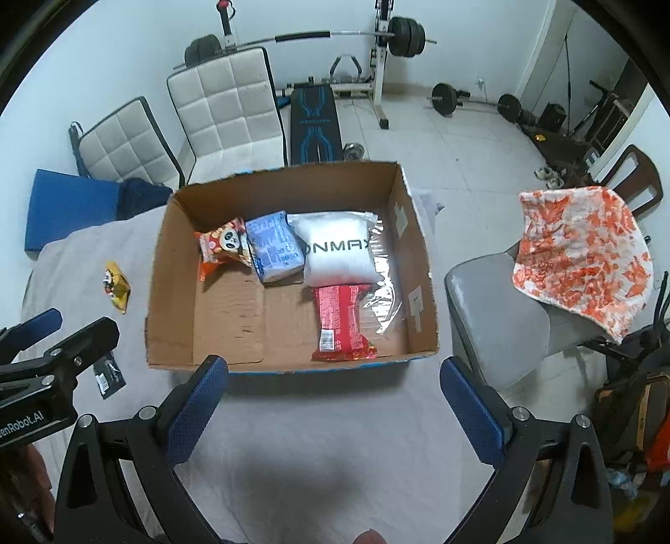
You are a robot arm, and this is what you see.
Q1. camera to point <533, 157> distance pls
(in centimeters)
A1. 156.9 cm

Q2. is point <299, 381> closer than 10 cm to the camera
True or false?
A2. false

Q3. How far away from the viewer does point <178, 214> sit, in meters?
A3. 0.339 m

